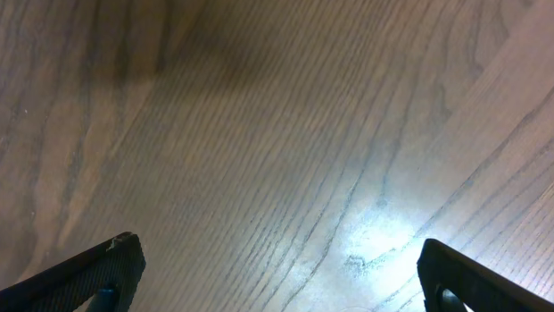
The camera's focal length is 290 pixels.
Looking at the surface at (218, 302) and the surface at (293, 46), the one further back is the surface at (218, 302).
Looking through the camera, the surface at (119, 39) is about 182 millimetres away.
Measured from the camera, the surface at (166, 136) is 195 millimetres away.
